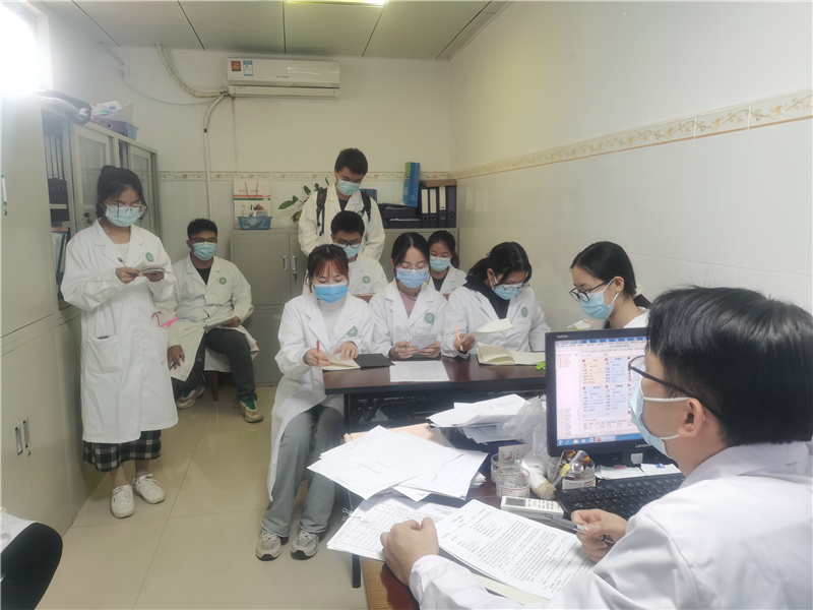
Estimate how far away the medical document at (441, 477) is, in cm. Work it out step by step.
Endpoints: (408, 497), (487, 454)
Real size ≈ 20.5 cm
Size in the image = sqrt((487 - 408)^2 + (497 - 454)^2) = 90 px
Focal length ≈ 630 px
Depth = focal length * real size / size in the image = 630 * 20.5 / 90 = 143.5 cm
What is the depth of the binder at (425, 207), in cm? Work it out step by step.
Endpoints: (423, 186), (425, 227)
Real size ≈ 32.5 cm
Size in the image = sqrt((425 - 423)^2 + (227 - 186)^2) = 41 px
Depth = focal length * real size / size in the image = 630 * 32.5 / 41 = 499.4 cm
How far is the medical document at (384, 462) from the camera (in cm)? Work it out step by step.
Endpoints: (309, 468), (460, 453)
Real size ≈ 35.2 cm
Size in the image = sqrt((460 - 309)^2 + (468 - 453)^2) = 152 px
Depth = focal length * real size / size in the image = 630 * 35.2 / 152 = 145.9 cm
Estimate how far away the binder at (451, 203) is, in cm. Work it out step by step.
Endpoints: (451, 184), (451, 227)
Real size ≈ 34.6 cm
Size in the image = 227 - 184 = 43 px
Depth = focal length * real size / size in the image = 630 * 34.6 / 43 = 506.9 cm
